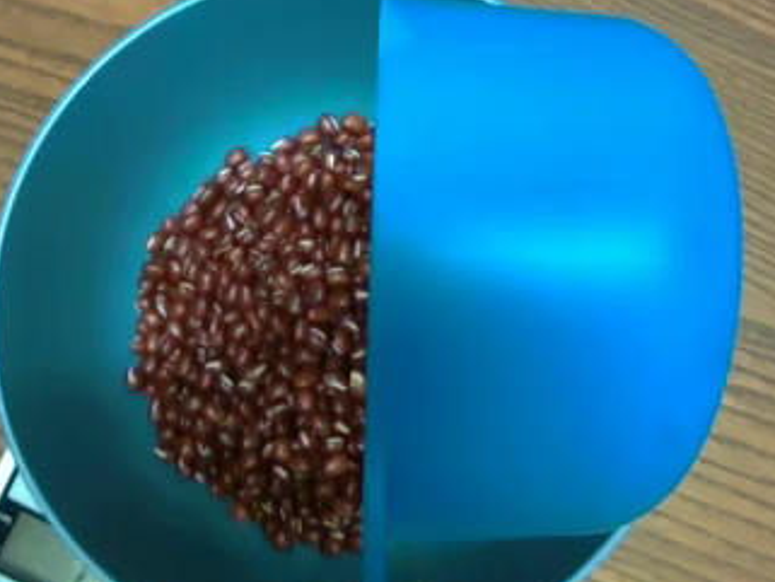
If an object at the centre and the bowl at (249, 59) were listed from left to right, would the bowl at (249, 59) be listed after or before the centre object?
before
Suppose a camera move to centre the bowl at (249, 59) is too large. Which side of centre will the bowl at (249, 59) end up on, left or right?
right
